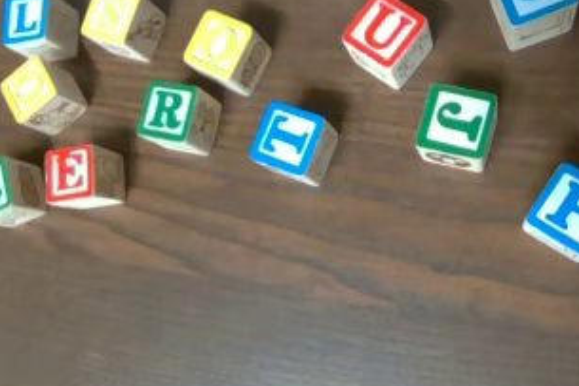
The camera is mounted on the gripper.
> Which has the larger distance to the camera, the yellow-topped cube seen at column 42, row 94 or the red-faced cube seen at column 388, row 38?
The yellow-topped cube
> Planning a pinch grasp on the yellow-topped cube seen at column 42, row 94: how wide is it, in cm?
4.0 centimetres
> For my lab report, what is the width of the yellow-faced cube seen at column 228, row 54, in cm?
4.0 centimetres
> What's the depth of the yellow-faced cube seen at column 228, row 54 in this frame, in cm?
30.9 centimetres
